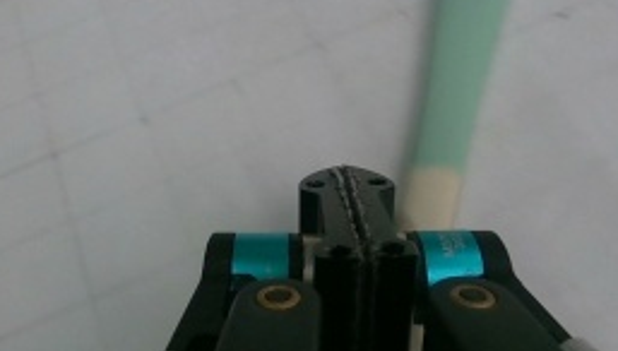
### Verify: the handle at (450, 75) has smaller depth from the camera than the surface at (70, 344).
no

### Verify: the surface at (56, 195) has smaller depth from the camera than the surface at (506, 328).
no

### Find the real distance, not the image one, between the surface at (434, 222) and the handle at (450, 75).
about 0.041 metres

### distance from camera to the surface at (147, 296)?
about 0.107 metres

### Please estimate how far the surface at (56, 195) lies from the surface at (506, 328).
about 0.101 metres

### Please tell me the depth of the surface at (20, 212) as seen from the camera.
about 0.118 metres

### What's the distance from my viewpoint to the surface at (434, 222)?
about 0.107 metres

